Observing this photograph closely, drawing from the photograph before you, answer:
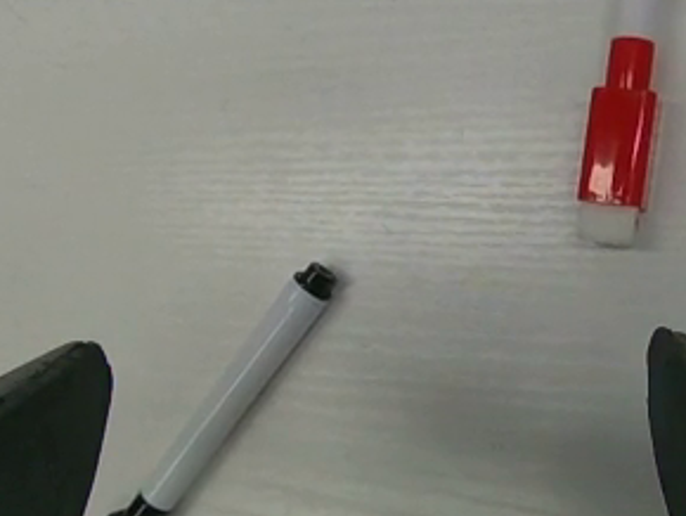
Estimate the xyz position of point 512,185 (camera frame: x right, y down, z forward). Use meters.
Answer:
(0.037, -0.016, 0.200)

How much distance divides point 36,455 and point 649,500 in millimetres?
122

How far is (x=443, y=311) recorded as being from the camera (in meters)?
0.206

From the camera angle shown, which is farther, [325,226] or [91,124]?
[91,124]

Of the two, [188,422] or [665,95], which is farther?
[188,422]

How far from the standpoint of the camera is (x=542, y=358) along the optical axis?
0.196 m

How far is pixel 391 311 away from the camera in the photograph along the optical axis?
21.1cm

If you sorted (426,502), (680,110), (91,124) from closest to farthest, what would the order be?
1. (680,110)
2. (426,502)
3. (91,124)

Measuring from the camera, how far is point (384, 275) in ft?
0.697

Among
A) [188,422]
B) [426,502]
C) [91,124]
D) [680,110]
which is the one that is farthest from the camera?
[91,124]

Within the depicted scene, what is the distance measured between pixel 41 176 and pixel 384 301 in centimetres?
10.4

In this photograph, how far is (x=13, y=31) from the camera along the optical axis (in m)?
0.260

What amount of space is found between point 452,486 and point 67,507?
0.094 m

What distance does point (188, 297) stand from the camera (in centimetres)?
23.4

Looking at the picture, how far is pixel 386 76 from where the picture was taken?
21.3 centimetres

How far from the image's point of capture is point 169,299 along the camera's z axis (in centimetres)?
23.7

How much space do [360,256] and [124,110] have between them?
7.7cm

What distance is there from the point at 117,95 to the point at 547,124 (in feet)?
0.372

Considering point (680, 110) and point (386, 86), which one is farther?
point (386, 86)

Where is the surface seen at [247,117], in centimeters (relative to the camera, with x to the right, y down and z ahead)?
(-2.3, -3.4, 22.8)

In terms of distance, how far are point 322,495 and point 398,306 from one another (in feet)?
0.157

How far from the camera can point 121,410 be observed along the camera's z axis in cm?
24.2

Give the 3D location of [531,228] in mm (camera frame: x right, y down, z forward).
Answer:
(40, -6, 198)
